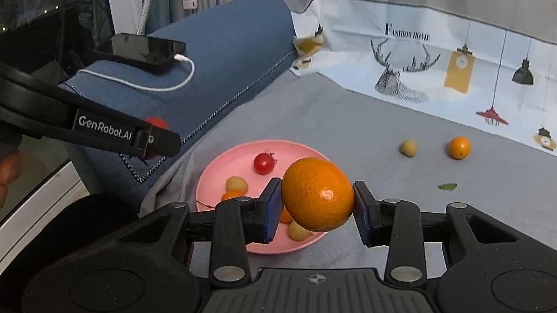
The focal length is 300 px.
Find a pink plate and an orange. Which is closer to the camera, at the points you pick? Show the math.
Pink plate: at (235, 161), depth ≈ 43.7 cm
Orange: at (317, 194), depth ≈ 12.3 cm
Comparison: 12.3 < 43.7
Answer: orange
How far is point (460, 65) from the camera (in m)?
0.666
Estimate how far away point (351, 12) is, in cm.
72.9
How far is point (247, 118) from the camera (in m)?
0.517
